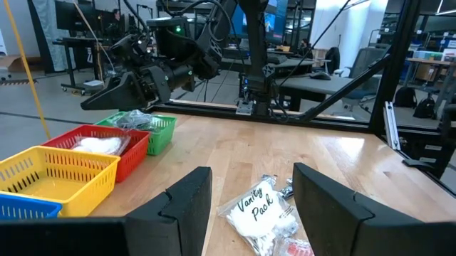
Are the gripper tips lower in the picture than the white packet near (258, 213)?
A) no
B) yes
A)
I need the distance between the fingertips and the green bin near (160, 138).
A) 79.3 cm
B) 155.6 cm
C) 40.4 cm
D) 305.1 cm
C)
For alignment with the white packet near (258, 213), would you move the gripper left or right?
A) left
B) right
B)
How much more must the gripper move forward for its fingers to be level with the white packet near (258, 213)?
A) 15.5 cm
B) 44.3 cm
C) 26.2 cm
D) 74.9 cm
A)
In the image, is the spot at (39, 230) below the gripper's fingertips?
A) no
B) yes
B)
